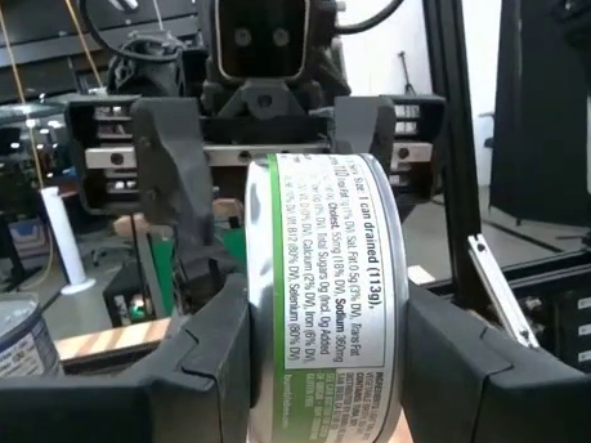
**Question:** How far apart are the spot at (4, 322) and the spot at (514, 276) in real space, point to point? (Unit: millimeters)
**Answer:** about 633 mm

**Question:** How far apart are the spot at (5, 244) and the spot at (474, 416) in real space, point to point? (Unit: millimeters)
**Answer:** about 4641 mm

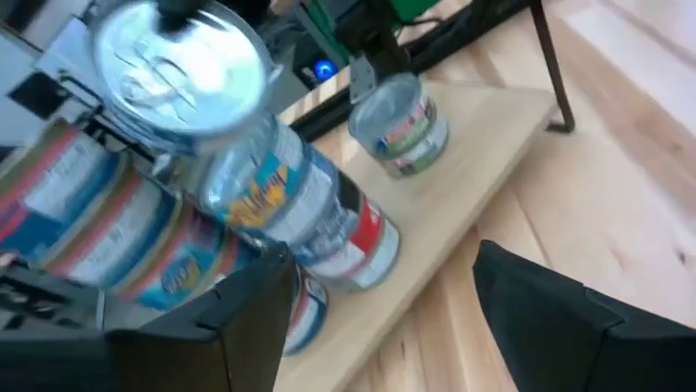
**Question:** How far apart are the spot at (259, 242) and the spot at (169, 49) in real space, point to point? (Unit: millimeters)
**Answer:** about 139 mm

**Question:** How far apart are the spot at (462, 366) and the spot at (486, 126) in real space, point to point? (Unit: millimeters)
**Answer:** about 214 mm

